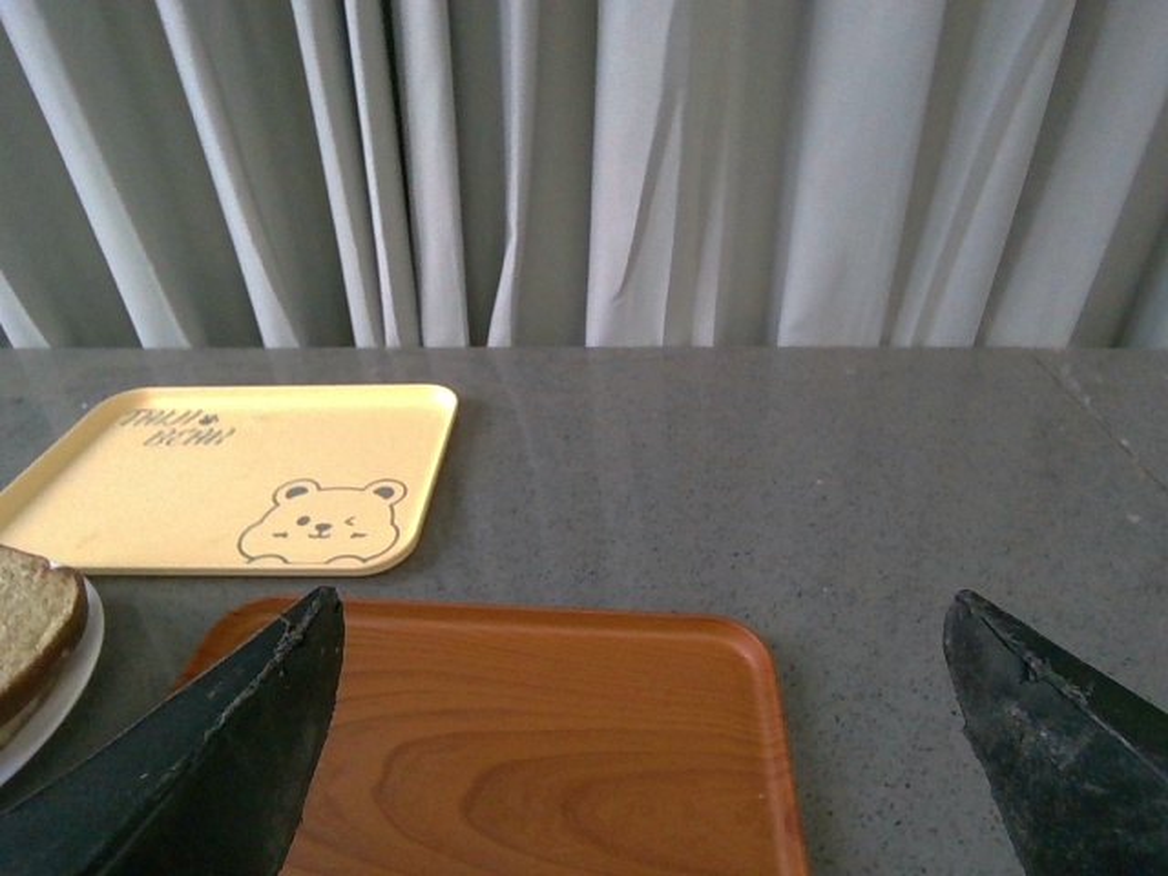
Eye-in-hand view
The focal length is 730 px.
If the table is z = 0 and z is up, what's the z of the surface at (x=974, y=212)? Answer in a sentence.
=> Relative to the table, the height of the surface at (x=974, y=212) is 138 mm.
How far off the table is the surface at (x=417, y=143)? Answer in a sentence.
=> The surface at (x=417, y=143) is 192 mm above the table.
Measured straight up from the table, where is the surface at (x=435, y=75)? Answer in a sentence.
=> The surface at (x=435, y=75) is 243 mm above the table.
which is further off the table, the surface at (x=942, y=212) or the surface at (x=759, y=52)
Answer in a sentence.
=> Of the surface at (x=942, y=212) and the surface at (x=759, y=52), the surface at (x=759, y=52) is higher.
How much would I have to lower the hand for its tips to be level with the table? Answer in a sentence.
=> The tool tip's height over the table is 239 mm.
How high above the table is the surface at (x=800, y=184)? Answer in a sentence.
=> The surface at (x=800, y=184) is 155 mm above the table.
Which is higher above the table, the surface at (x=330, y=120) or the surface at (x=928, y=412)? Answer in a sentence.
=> Of the surface at (x=330, y=120) and the surface at (x=928, y=412), the surface at (x=330, y=120) is higher.
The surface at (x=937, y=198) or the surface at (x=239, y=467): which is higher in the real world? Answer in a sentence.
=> Of the surface at (x=937, y=198) and the surface at (x=239, y=467), the surface at (x=937, y=198) is higher.
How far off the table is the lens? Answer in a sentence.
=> The camera is 314 mm above the table.
